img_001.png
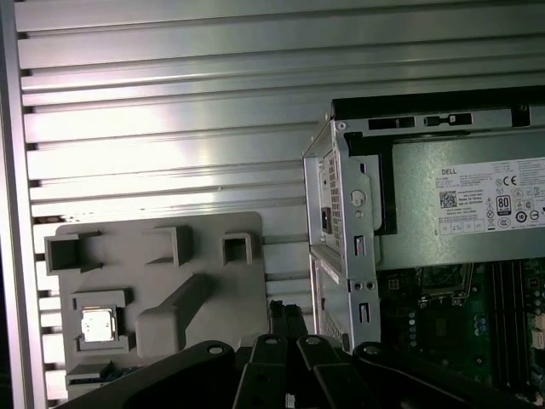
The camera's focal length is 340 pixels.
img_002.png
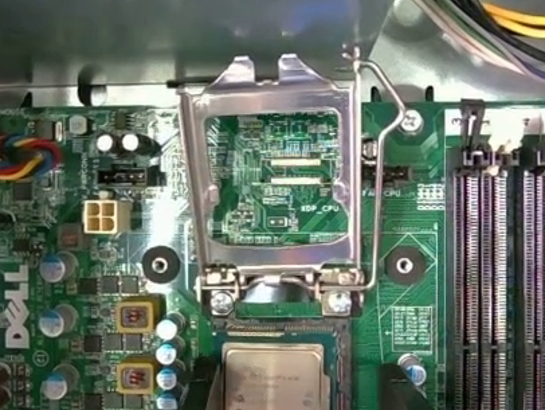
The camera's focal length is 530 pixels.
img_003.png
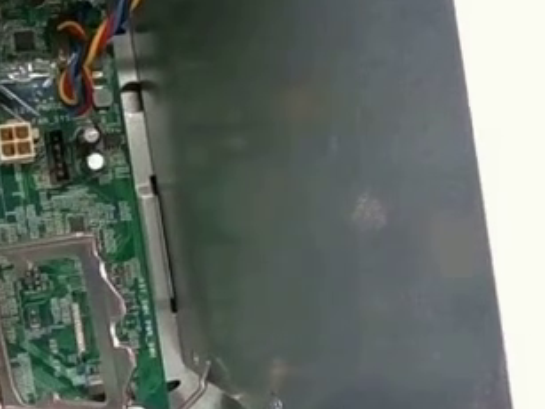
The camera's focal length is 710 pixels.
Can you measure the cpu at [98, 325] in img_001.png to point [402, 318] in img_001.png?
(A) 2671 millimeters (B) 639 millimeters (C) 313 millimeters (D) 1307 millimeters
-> (C)
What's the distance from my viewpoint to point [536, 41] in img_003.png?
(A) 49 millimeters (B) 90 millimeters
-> (B)
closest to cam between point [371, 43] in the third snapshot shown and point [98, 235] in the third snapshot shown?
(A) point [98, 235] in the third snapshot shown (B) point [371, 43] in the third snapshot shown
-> (B)
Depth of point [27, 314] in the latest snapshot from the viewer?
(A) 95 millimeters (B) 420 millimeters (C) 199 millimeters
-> (C)
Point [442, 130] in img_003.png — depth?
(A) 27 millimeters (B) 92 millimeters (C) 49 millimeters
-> (B)
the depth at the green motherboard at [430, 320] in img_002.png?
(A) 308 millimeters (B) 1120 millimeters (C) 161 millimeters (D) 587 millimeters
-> (C)
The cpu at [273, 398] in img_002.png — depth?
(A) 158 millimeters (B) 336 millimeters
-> (A)
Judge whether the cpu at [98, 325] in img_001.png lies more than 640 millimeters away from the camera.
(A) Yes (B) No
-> (B)
